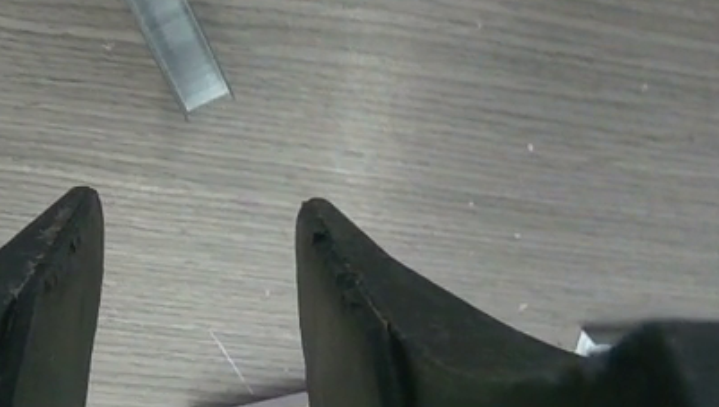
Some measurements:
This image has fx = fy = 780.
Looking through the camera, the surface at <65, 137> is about 18cm away.
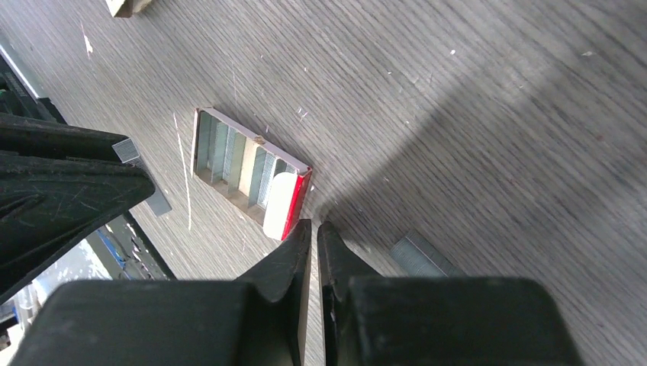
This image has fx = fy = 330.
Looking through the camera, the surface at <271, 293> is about 7cm away.
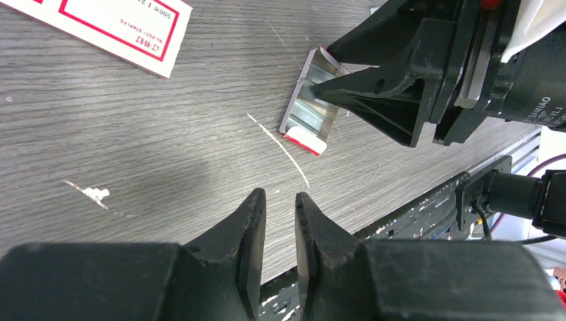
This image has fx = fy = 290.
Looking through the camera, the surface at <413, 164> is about 33cm away.
